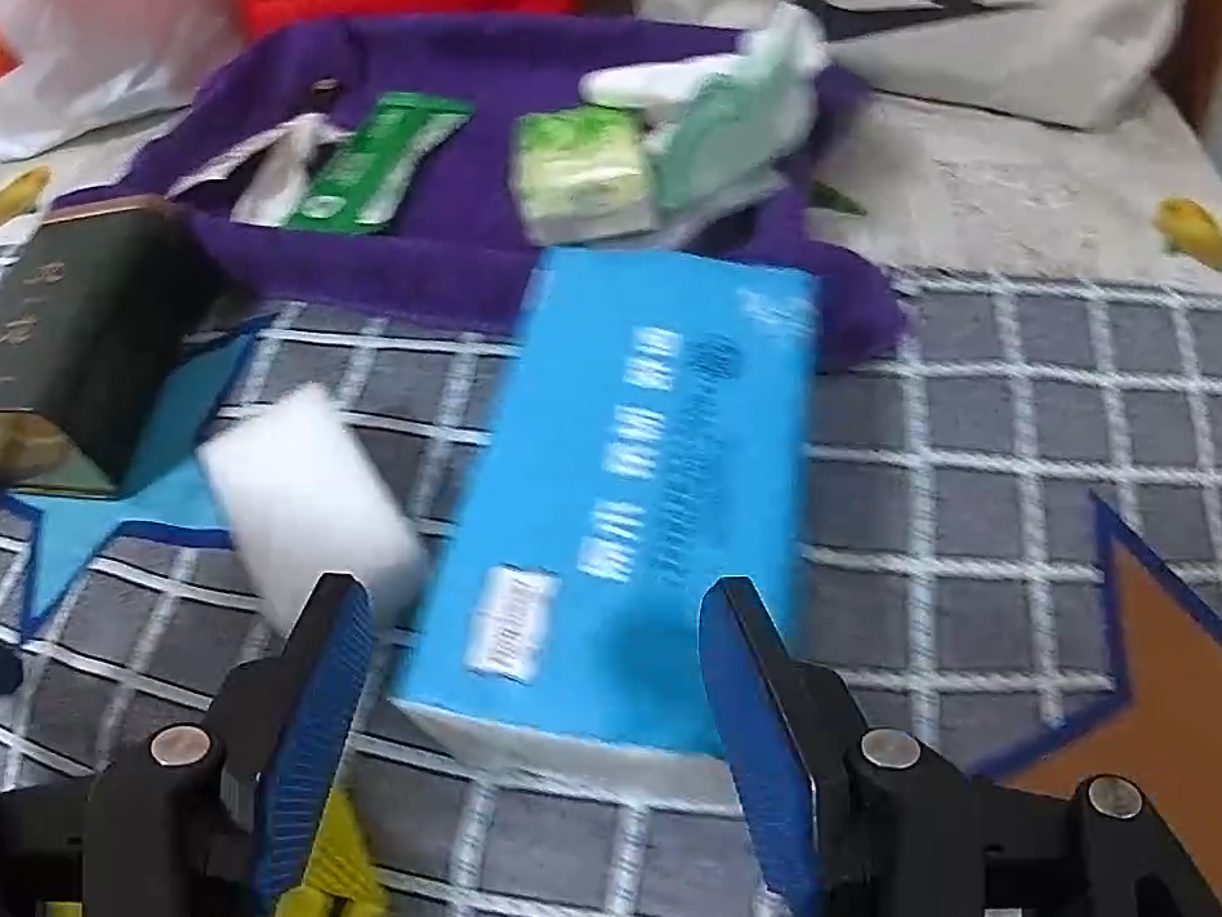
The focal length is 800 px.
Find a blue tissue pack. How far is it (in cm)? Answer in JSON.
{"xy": [643, 459], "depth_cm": 20.0}
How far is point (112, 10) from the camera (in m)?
0.421
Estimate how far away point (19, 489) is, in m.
0.300
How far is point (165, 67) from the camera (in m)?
0.468
